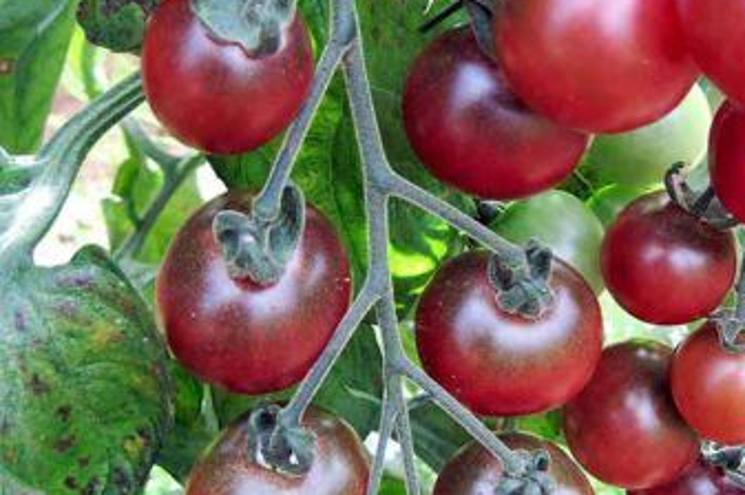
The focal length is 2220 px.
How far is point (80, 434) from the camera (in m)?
0.354
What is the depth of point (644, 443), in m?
0.377
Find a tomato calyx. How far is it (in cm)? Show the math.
Pixel: (248, 9)
Opposite edges: (197, 16), (295, 5)
Apparent span = √((295 − 197)² + (16 − 5)²) = 99 px
Actual span ≈ 1.3 cm
Depth = focal length × actual span ÷ apparent span = 2220 × 1.3 ÷ 99 = 29.2 cm
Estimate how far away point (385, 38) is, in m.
0.370
